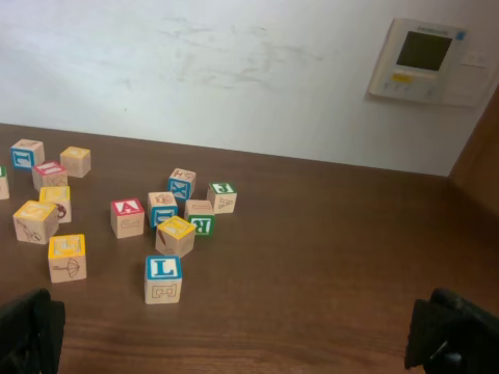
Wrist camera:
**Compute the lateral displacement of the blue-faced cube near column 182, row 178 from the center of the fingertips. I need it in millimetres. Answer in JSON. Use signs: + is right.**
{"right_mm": -52}

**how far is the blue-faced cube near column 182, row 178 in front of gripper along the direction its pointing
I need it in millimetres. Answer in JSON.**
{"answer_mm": 342}

